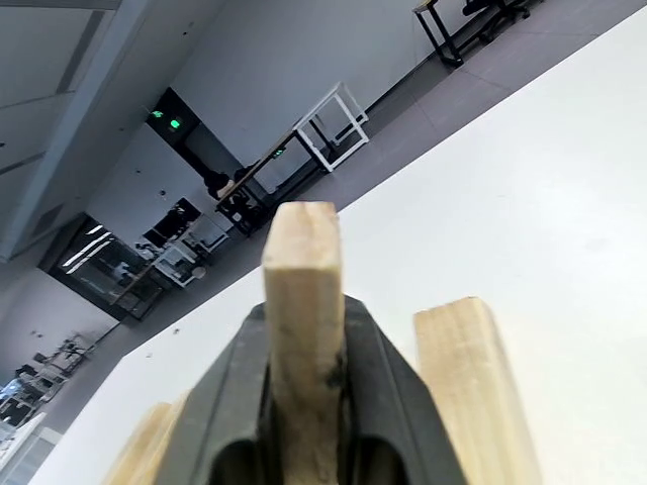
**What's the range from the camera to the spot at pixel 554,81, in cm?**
30.4 centimetres, roughly.

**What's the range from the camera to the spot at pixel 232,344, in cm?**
6.9 centimetres, roughly.

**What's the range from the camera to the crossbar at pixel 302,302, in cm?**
5.6 centimetres, roughly.

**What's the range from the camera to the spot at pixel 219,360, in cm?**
6.7 centimetres, roughly.

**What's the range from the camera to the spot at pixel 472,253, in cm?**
22.1 centimetres, roughly.

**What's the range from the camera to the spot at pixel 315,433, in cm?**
6.2 centimetres, roughly.

